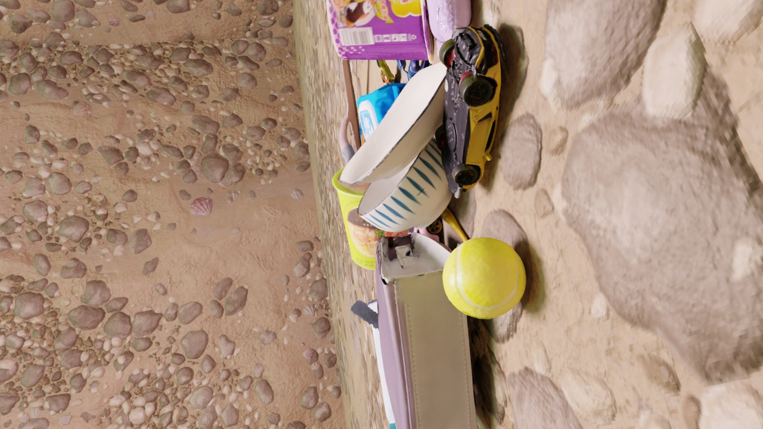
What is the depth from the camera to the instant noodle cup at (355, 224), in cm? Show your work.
Opposite edges: (342, 169), (367, 269)
Physical size across the line of sight ≈ 13.8 cm
Size in pixels = √((367 − 342)² + (269 − 169)²) = 103 px
Focal length ≈ 550 px
Depth = focal length × physical size ÷ size in pixels = 550 × 13.8 ÷ 103 = 73.7 cm
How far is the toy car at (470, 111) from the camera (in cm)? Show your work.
Opposite edges: (465, 26), (459, 195)
Physical size across the line of sight ≈ 14.5 cm
Size in pixels = √((465 − 459)² + (195 − 26)²) = 169 px
Depth = focal length × physical size ÷ size in pixels = 550 × 14.5 ÷ 169 = 47.2 cm
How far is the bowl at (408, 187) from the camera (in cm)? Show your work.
Opposite edges: (358, 214), (440, 154)
Physical size across the line of sight ≈ 11.1 cm
Size in pixels = √((440 − 358)² + (214 − 154)²) = 102 px
Depth = focal length × physical size ÷ size in pixels = 550 × 11.1 ÷ 102 = 59.9 cm
